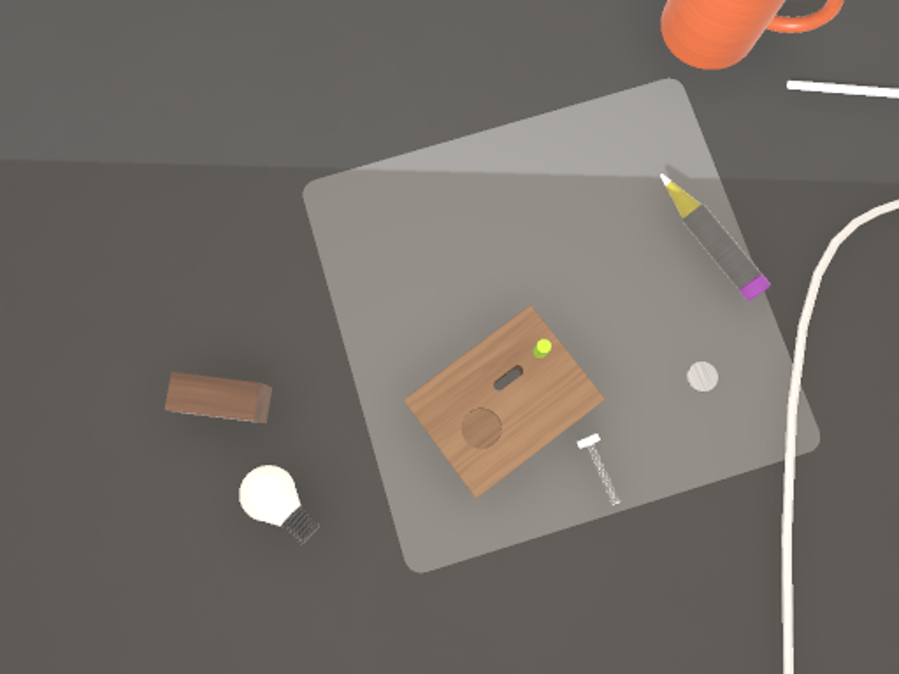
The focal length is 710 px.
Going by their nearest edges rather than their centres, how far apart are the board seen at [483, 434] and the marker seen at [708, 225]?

around 11.8 centimeters

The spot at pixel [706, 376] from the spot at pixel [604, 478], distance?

around 9.6 centimeters

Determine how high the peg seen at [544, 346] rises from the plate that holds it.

around 2.2 centimeters

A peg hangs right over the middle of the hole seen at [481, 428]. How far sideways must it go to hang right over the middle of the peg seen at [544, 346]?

around 6.1 centimeters

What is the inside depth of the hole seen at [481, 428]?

around 0.6 centimeters

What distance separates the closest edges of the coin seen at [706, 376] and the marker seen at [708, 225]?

around 4.9 centimeters

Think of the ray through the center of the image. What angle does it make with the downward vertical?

around 10°

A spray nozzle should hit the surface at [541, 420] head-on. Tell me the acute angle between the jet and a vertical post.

around 0°

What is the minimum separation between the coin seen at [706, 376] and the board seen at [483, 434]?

around 6.0 centimeters

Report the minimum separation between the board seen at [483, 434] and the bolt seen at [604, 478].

around 1.1 centimeters

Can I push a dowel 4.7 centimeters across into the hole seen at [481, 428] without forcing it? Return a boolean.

false

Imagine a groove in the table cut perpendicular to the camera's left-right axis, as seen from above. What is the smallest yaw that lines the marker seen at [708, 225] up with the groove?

around 32°

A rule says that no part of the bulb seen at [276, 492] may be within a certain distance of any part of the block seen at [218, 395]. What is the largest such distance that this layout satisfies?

around 2.7 centimeters

